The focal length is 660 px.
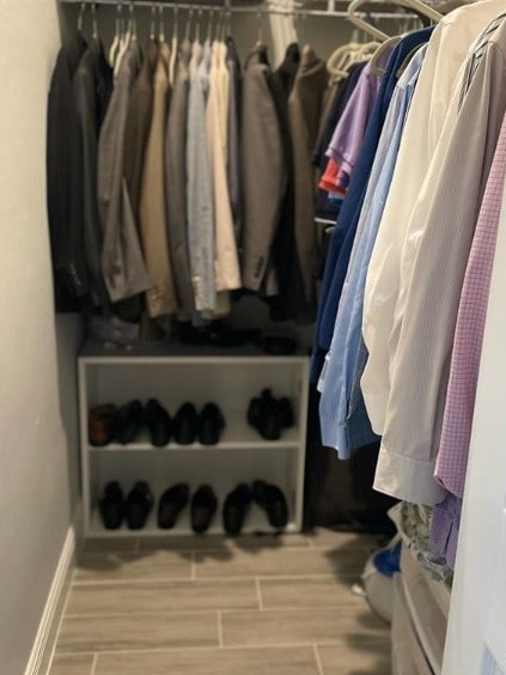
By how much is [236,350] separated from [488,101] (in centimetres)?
159

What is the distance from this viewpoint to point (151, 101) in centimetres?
199

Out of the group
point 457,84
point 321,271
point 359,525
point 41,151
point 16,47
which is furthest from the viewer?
point 359,525

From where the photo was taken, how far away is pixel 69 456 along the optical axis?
7.33 feet

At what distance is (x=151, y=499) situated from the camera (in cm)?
257

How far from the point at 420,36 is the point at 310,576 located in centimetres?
173

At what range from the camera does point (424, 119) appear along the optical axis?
108 cm

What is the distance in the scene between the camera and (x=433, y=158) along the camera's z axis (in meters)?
0.98

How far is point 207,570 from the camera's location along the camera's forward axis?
2.30 metres

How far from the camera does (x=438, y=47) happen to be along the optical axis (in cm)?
106

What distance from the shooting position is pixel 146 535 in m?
2.47

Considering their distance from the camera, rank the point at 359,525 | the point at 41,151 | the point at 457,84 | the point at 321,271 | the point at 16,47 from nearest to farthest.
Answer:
1. the point at 457,84
2. the point at 16,47
3. the point at 41,151
4. the point at 321,271
5. the point at 359,525

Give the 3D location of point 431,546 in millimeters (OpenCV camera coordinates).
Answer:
(330, 386, 1240)

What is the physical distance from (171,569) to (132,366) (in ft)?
2.58

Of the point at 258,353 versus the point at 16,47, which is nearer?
the point at 16,47

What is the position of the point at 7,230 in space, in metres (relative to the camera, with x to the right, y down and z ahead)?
(-0.54, -0.24, 1.45)

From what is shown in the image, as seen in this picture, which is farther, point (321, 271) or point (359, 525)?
point (359, 525)

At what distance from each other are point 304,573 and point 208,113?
155cm

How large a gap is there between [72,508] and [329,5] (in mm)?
1921

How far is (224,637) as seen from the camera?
6.55 ft

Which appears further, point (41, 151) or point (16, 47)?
point (41, 151)

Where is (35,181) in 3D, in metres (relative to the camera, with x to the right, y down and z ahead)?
(-0.57, -0.41, 1.72)

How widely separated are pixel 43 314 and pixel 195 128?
0.71 meters
